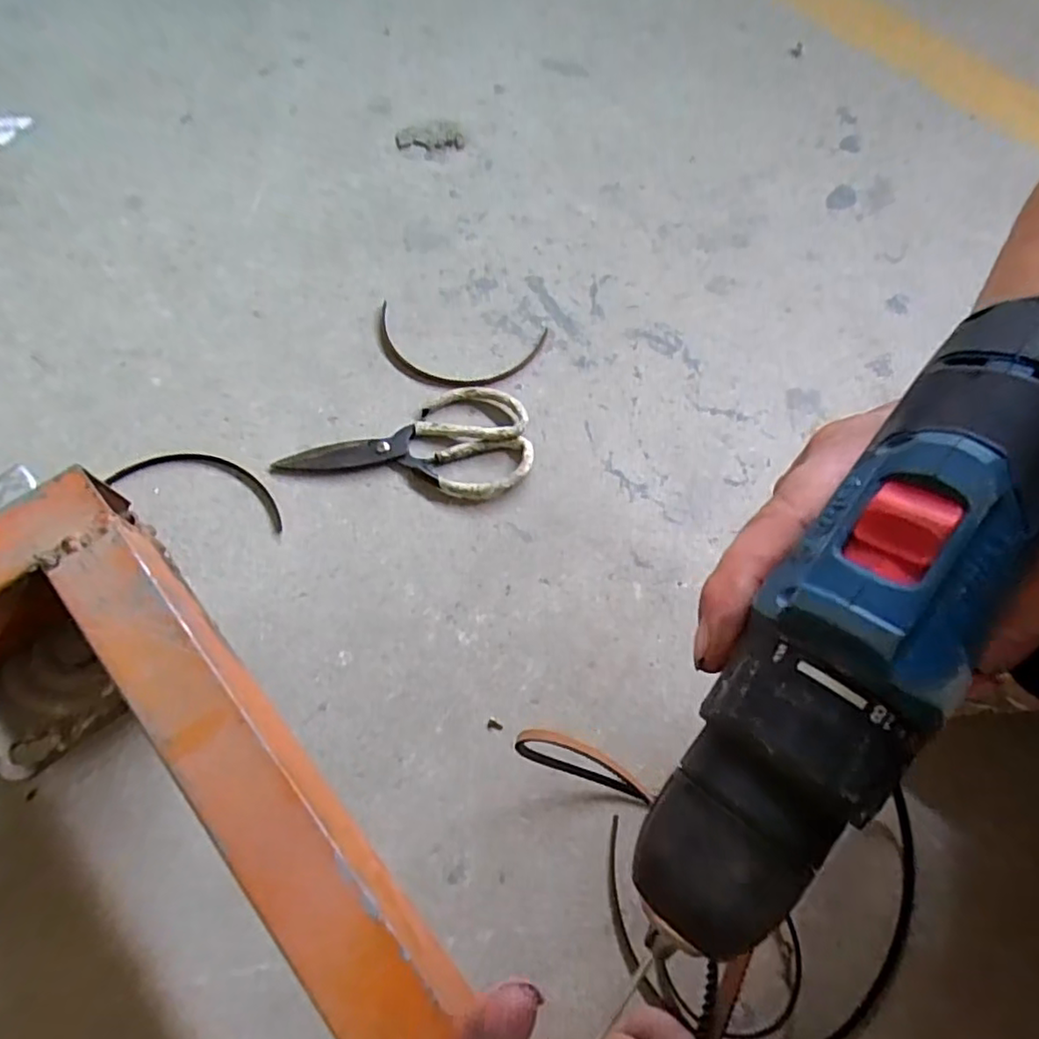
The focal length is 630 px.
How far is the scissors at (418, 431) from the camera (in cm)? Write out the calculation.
Edge pixels: (279, 459), (506, 492)
True size across the view ≈ 18.3 cm
Apparent size = sqrt((506 - 279)^2 + (492 - 459)^2) = 229 px
Depth = focal length * true size / apparent size = 630 * 18.3 / 229 = 50.3 cm
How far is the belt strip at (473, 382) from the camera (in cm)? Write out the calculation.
Edge pixels: (377, 324), (541, 350)
True size across the view ≈ 14.7 cm
Apparent size = sqrt((541 - 377)^2 + (350 - 324)^2) = 166 px
Depth = focal length * true size / apparent size = 630 * 14.7 / 166 = 55.8 cm
